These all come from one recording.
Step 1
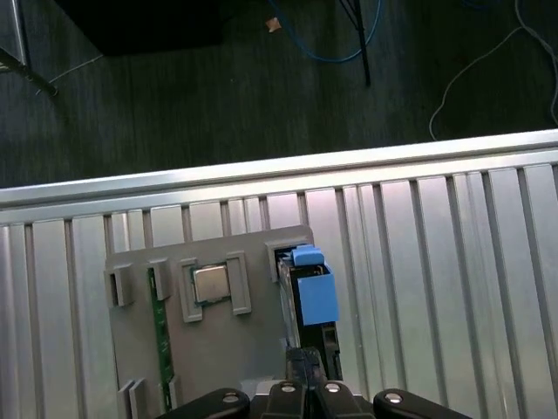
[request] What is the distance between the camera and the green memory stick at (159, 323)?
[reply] About 31.3 cm
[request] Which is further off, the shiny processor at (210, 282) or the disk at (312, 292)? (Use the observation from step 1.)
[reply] The shiny processor
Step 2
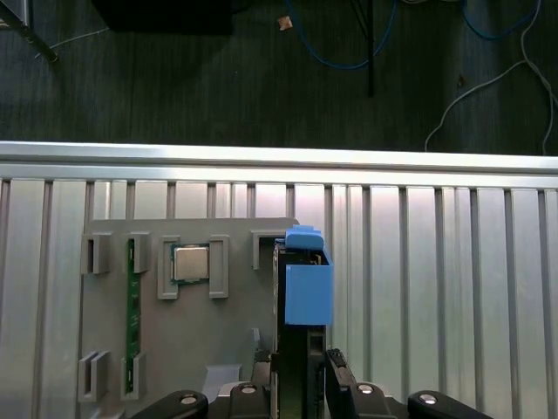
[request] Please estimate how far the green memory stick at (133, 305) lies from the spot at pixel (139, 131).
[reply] About 95.6 cm
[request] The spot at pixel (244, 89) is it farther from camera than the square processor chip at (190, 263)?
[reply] Yes
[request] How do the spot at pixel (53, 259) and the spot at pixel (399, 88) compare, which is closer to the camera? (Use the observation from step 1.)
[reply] The spot at pixel (53, 259)
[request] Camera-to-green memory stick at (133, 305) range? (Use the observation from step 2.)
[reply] About 30.8 cm
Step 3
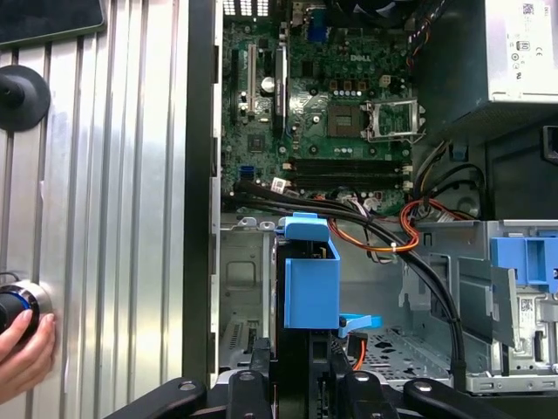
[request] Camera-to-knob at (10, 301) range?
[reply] About 38.5 cm
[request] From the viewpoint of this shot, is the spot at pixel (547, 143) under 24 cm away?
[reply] No
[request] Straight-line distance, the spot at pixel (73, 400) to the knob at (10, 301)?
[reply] About 14.2 cm
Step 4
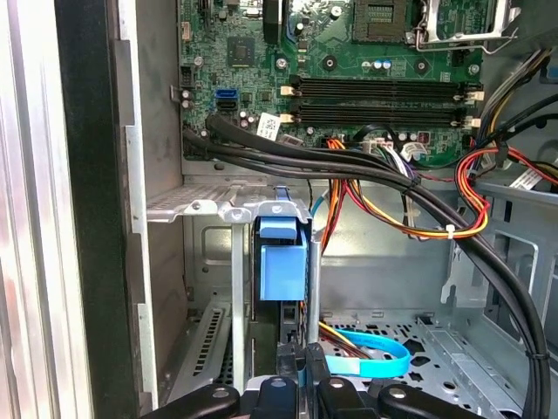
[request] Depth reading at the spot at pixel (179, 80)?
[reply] About 26.9 cm
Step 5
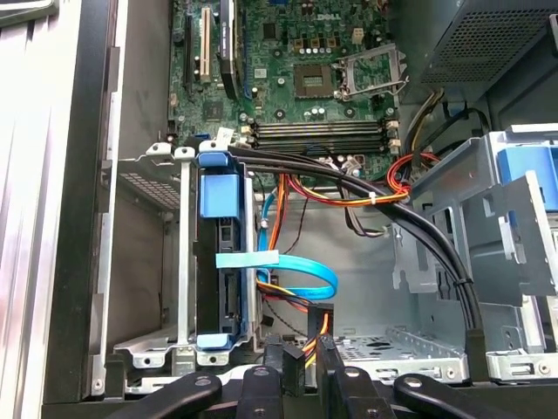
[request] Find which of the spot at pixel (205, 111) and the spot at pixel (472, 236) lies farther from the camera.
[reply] The spot at pixel (205, 111)
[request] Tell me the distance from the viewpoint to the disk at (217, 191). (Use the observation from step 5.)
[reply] About 20.9 cm
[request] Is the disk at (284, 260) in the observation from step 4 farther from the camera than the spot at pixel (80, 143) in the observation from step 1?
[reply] No
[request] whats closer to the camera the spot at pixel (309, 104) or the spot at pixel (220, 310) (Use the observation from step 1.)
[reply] The spot at pixel (220, 310)
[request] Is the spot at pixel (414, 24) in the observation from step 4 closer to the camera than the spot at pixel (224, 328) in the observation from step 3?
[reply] Yes
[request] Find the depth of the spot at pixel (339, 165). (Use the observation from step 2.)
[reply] About 35.9 cm
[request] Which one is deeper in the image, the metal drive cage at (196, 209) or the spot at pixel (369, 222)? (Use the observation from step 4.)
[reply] The spot at pixel (369, 222)
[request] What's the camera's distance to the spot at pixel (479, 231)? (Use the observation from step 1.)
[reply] About 35.8 cm
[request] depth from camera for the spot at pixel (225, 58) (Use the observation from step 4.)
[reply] About 27.3 cm
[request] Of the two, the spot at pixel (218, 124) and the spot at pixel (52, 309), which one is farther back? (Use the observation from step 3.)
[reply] The spot at pixel (52, 309)
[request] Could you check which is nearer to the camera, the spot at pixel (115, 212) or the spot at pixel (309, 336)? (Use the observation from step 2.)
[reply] The spot at pixel (309, 336)
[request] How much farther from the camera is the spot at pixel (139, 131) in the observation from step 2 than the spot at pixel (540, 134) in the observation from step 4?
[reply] 83.4 cm
